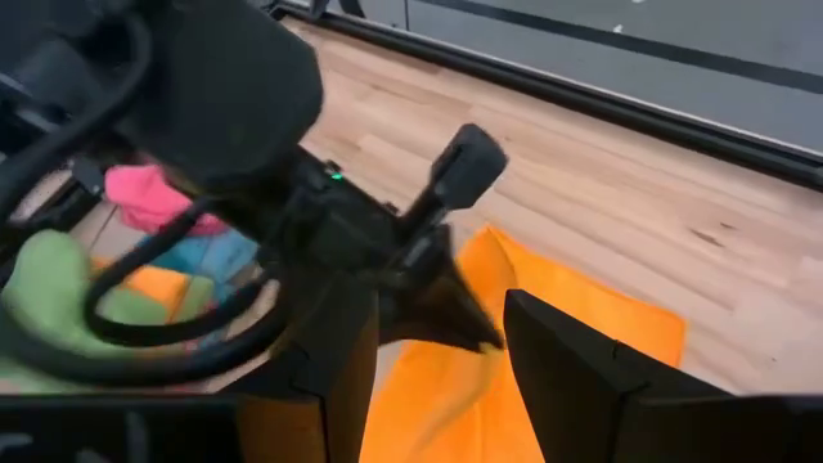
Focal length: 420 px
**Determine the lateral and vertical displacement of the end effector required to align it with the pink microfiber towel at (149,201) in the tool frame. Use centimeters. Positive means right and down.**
(-29.0, 6.8)

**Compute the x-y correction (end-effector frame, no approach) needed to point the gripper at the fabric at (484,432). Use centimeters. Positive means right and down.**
(5.2, 22.0)

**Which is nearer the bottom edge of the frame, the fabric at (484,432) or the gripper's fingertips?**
the fabric at (484,432)

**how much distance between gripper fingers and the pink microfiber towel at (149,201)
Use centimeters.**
44.9

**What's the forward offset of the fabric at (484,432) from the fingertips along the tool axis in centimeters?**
17.0

